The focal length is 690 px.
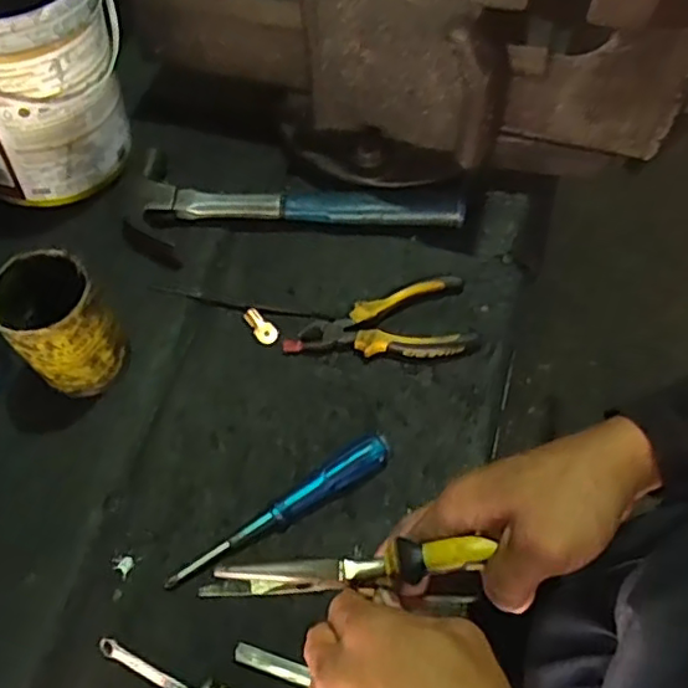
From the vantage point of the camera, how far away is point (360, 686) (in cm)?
28.8

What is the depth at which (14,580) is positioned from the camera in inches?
21.19

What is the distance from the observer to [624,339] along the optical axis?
1.601m

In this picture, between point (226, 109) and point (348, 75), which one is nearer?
point (348, 75)

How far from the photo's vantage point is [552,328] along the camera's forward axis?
62.41 inches

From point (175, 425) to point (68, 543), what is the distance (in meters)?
0.124

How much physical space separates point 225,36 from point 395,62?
17.6 cm

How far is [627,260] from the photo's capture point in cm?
208.4

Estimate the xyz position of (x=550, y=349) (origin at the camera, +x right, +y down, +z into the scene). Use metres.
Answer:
(0.473, 0.013, 1.581)

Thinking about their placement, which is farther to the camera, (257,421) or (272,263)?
(272,263)

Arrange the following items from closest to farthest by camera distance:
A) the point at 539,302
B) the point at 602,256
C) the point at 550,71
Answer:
the point at 550,71 < the point at 539,302 < the point at 602,256

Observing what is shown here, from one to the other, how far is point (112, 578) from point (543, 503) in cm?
35.2

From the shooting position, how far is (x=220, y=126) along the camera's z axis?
2.597 ft

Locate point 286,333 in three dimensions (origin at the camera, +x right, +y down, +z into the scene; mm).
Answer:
(-54, -10, 641)

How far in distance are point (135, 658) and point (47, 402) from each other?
9.17 inches

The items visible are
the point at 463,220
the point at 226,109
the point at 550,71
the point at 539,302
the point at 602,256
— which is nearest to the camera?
the point at 550,71

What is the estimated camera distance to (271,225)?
697 mm

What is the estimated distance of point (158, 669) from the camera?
0.497 m

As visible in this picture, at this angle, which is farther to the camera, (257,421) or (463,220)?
(463,220)

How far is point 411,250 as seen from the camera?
678 mm

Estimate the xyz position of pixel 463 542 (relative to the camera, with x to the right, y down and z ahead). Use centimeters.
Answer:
(6.3, 10.5, 36.5)

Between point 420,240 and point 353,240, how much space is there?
6.6 centimetres

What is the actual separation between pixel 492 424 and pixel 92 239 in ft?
1.388
